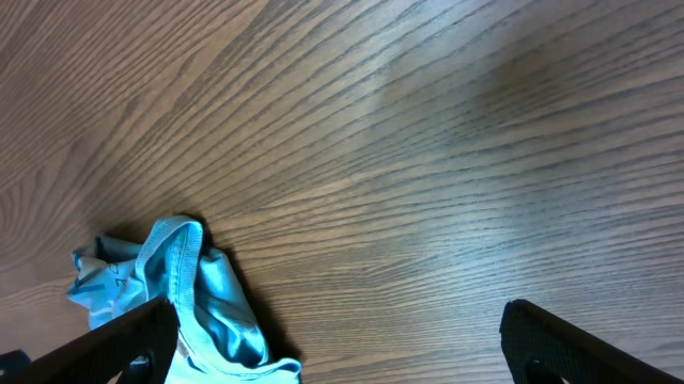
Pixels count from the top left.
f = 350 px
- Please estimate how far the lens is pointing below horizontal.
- About 57 deg
